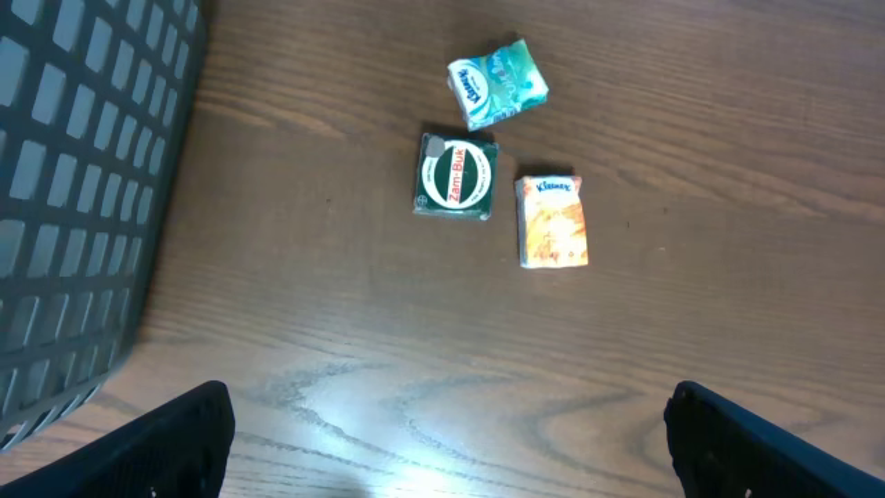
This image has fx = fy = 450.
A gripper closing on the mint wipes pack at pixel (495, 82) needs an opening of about 6.9 cm.
